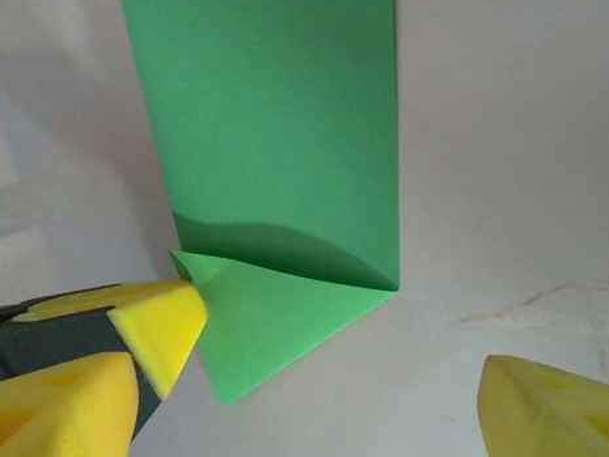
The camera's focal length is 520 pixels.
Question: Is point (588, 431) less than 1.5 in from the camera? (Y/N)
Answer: N

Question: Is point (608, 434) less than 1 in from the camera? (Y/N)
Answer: N

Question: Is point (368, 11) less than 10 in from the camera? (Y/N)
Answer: Y

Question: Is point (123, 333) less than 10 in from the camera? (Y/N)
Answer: Y

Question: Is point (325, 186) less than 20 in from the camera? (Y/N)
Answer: Y

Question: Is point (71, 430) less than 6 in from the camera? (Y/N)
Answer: Y

